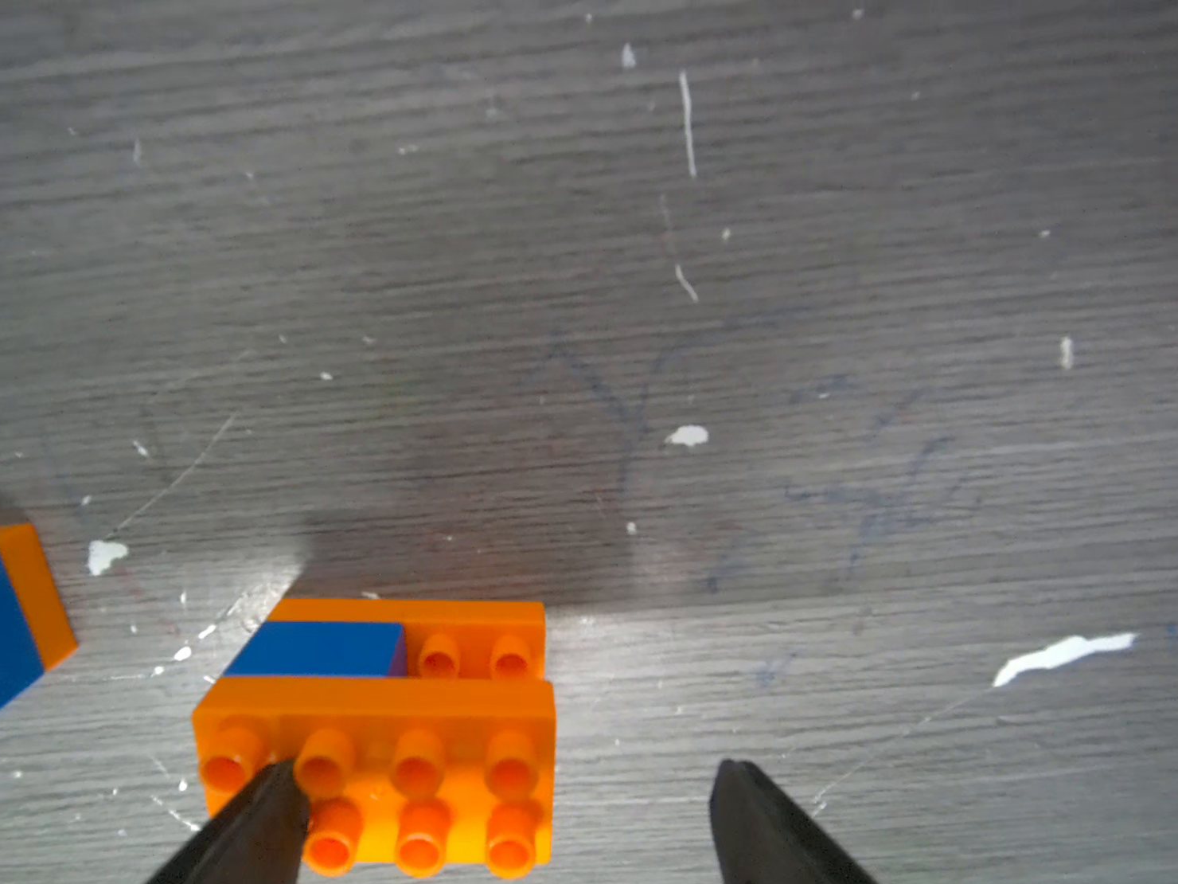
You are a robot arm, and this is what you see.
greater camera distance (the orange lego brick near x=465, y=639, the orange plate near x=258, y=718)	the orange lego brick
